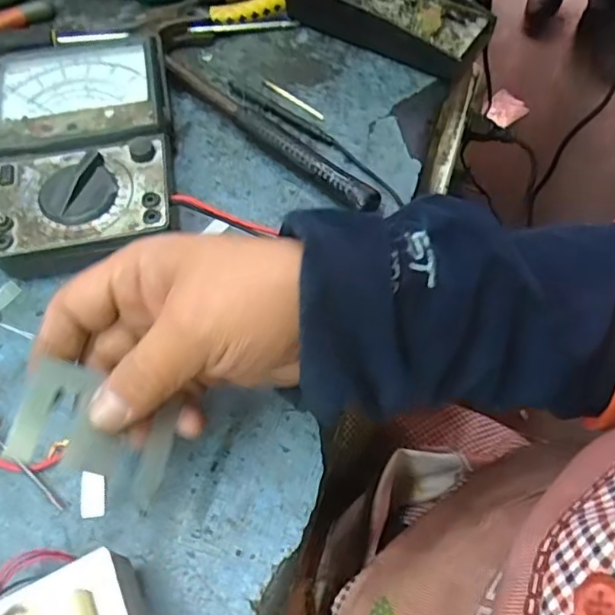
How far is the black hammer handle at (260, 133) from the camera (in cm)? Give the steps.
Opposite edges: (167, 69), (378, 207)
Real span: about 18.3 cm
Span in the image = sqrt((378 - 167)^2 + (207 - 69)^2) = 252 px
Focal length: about 600 px
Distance = focal length * real span / span in the image = 600 * 18.3 / 252 = 43.6 cm
